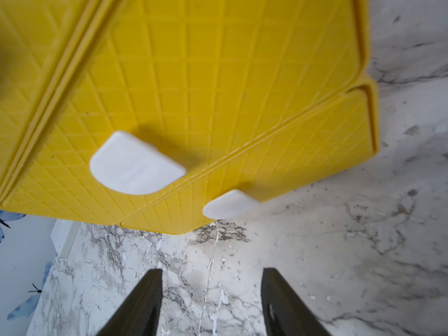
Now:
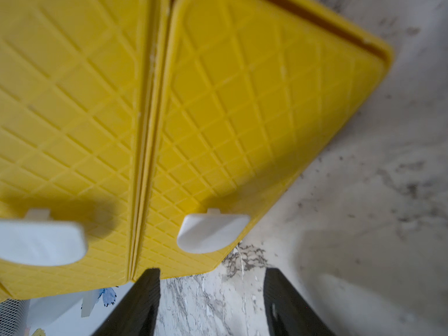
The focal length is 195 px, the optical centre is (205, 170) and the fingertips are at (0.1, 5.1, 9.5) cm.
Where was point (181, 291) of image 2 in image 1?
[118, 247]
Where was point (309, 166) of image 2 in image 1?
[303, 186]
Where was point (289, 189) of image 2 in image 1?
[282, 195]
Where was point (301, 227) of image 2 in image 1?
[284, 220]
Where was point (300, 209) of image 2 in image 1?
[287, 209]
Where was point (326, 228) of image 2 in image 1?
[303, 225]
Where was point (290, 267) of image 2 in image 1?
[267, 243]
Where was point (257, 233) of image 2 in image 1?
[243, 216]
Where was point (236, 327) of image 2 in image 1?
[196, 280]
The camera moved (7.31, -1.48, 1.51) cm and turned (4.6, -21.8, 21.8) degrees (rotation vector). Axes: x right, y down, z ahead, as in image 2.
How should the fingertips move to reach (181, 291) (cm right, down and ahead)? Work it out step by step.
In image 1: (118, 247)
Lens distortion: small
Corrected for the turn = (118, 247) rotated by (-4.6, 21.8, -21.8) degrees = (230, 273)
Parallax in x = 230 - 181 = 49 px
Pixels from centre = 230 - 205 = 25 px
Depth = (focal length × move right - pixels from centre × move ahead) / parallax = (195 × 7.31 - 25 × 1.51) / 49 = (1425.45 - 37.75) / 49 = 1387.7 / 49 = 28.3 cm
Right of the camera ≈ -3.6 cm
Down from the camera ≈ 16.4 cm
From the fingertips = (right, down, depth) - fingertips = (-3.6, 16.4, 28.3) - (0.1, 5.1, 9.5) = (-3.7, 11.3, 18.8) cm
Between the fingers? no
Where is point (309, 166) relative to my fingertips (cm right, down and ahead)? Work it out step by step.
In image 1: (303, 186)
Lens distortion: small
Corrected for the turn = (303, 186) rotated by (-4.6, 21.8, -21.8) degrees = (426, 142)
Parallax in x = 426 - 309 = 117 px
Pixels from centre = 426 - 205 = 221 px
Depth = (focal length × move right - pixels from centre × move ahead) / parallax = (195 × 7.31 - 221 × 1.51) / 117 = (1425.45 - 333.71) / 117 = 1091.74 / 117 = 9.3 cm
Right of the camera = (x - centre x) × depth / focal length = (309 - 205) × 9.3 / 195 = 5.0 cm
Down from the camera = (y - centre y) × depth / focal length = (166 - 170) × 9.3 / 195 = -0.2 cm
From the fingertips = (right, down, depth) - fingertips = (5.0, -0.2, 9.3) - (0.1, 5.1, 9.5) = (4.9, -5.3, -0.2) cm
Between the fingers? no
